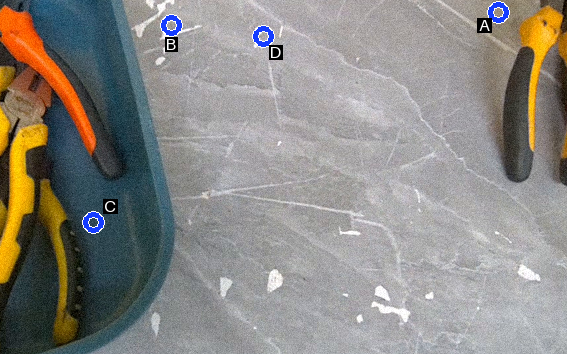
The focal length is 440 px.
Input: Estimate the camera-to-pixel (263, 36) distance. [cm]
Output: Pixel (263, 36) sits about 32.4cm away.
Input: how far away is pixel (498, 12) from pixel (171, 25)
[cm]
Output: Straight line: 26.1cm.
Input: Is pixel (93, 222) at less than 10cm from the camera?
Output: No
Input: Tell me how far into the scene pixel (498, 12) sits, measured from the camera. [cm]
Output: 39.1cm from the camera.
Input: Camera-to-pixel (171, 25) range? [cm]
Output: Pixel (171, 25) sits about 30.9cm away.
